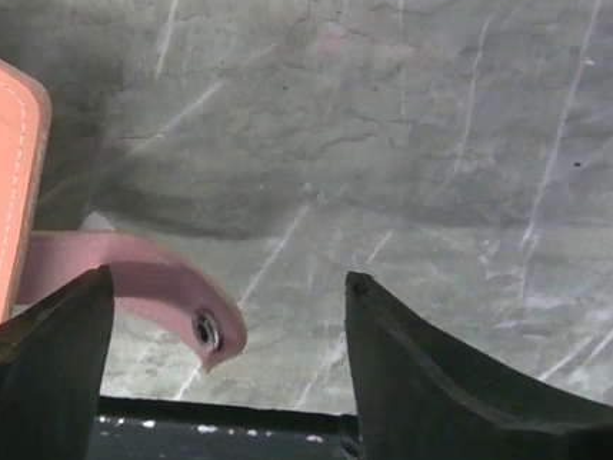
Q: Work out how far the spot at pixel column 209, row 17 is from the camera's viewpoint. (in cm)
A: approximately 13.4 centimetres
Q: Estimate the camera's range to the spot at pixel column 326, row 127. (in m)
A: approximately 0.151 metres
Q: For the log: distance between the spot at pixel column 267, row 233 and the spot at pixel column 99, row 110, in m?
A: approximately 0.055 metres
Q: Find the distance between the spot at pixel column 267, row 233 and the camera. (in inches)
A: approximately 6.7 inches
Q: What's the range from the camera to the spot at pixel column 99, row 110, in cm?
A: approximately 14.6 centimetres
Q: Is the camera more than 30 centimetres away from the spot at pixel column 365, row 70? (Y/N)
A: N
